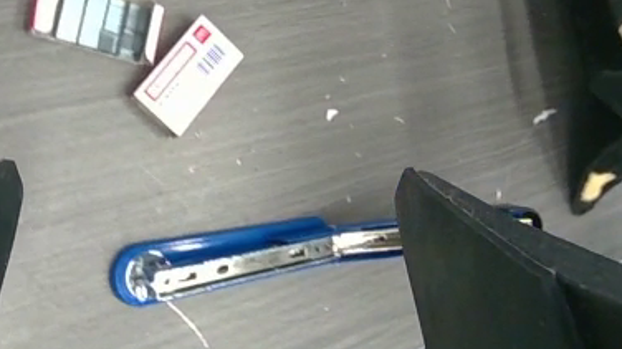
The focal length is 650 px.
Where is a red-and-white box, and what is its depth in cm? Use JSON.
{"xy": [186, 75], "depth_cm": 39.5}
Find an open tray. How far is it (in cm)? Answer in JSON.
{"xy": [45, 0], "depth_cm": 36.4}
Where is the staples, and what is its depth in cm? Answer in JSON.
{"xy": [96, 19], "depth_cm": 38.2}
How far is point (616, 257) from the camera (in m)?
0.612
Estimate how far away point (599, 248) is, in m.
0.600
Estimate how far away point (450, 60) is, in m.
0.523
